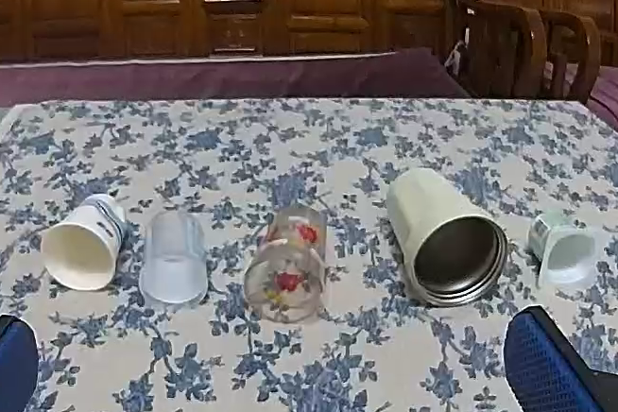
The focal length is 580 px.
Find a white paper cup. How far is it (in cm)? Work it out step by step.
Location: (82, 246)
Edge pixels: (66, 217), (112, 276)
Size in pixels = sqrt((112 - 66)^2 + (276 - 217)^2) = 75 px
Real size: about 6.7 cm
Distance = focal length * real size / size in pixels = 580 * 6.7 / 75 = 51.8 cm
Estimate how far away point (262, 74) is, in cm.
137.7
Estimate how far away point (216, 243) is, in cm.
57.7
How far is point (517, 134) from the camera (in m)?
0.82
